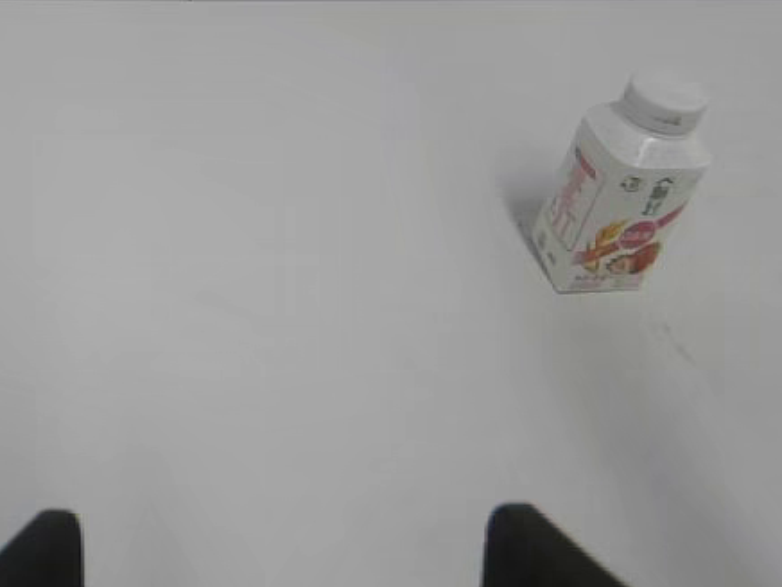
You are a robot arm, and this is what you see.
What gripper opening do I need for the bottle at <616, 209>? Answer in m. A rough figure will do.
My estimate is 0.06 m.
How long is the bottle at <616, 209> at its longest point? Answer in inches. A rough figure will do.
Somewhere around 5 in.
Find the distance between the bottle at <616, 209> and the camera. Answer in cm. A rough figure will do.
It's about 46 cm away.
